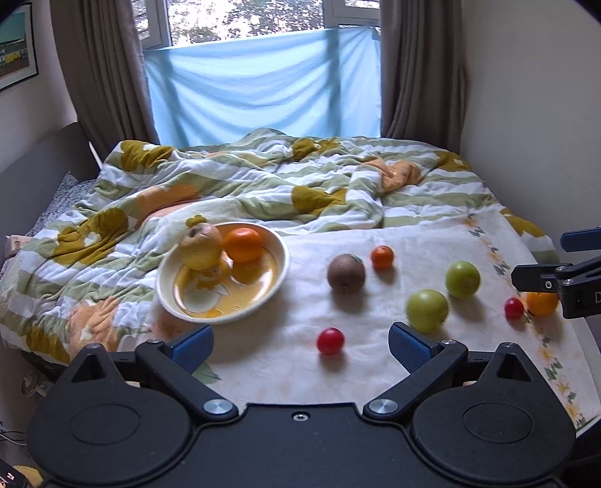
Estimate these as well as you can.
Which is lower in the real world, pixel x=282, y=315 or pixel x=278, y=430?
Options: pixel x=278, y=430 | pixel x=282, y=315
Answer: pixel x=282, y=315
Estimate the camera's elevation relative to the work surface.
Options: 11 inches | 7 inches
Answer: 11 inches
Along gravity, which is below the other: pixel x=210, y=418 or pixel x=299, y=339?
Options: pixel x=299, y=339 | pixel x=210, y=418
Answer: pixel x=299, y=339
